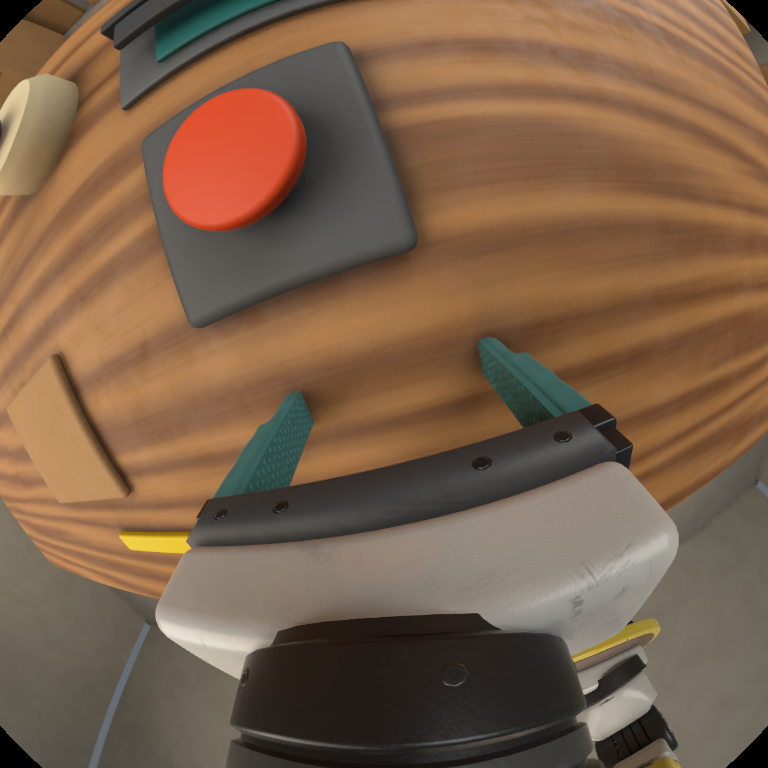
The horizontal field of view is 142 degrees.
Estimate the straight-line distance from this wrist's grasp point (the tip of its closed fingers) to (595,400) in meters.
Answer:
0.15

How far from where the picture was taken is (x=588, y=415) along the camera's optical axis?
3.13 inches

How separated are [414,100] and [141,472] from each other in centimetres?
35.8

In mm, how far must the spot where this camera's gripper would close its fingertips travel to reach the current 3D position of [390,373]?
6

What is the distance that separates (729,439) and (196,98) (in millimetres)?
632

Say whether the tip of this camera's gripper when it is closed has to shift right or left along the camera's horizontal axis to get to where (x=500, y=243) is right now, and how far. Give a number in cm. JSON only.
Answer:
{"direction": "right", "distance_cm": 6.1}

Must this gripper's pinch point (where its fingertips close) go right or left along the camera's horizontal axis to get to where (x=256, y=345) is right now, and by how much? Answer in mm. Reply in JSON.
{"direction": "left", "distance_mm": 82}

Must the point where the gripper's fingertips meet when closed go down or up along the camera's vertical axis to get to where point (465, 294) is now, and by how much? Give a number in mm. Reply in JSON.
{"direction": "up", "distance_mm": 50}

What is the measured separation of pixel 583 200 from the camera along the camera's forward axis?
139 millimetres

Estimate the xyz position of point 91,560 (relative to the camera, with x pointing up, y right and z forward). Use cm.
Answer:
(-33.1, -54.8, 32.4)

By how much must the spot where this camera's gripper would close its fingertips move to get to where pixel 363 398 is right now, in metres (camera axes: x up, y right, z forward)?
(-0.009, -0.017, 0.004)

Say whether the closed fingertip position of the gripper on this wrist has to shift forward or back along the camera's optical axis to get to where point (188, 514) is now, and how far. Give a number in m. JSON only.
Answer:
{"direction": "forward", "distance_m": 0.052}

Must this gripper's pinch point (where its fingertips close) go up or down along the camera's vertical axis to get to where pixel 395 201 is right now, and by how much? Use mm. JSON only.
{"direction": "up", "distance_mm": 87}

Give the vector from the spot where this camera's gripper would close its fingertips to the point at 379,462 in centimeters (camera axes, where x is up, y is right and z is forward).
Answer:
(-5.4, -0.8, 2.3)

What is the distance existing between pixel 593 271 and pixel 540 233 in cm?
4.5

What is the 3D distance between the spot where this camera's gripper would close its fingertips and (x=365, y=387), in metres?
0.02

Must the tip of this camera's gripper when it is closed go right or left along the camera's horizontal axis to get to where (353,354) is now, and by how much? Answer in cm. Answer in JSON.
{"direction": "left", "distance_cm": 2.2}

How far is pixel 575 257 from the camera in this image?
15.4cm

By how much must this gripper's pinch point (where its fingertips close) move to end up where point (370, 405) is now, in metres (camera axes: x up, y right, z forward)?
(-0.014, -0.013, 0.006)

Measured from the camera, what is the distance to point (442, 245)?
0.507ft
